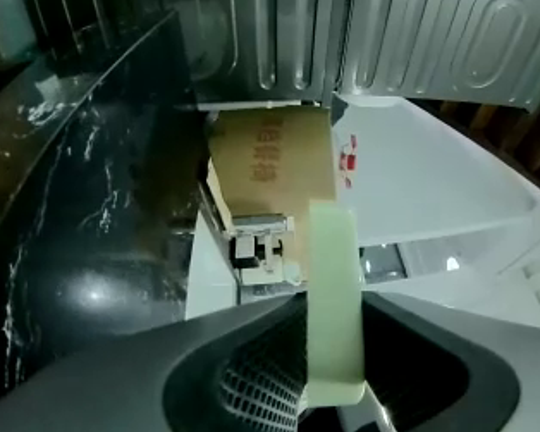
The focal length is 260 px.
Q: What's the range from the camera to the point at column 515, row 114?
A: It's roughly 1.187 metres from the lens.
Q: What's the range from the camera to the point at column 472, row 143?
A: It's roughly 1.593 metres from the lens.
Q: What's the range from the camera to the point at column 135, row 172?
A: It's roughly 0.258 metres from the lens.
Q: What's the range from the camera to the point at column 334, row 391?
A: It's roughly 0.093 metres from the lens.
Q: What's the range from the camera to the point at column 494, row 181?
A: It's roughly 1.461 metres from the lens.
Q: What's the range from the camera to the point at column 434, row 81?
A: It's roughly 0.609 metres from the lens.
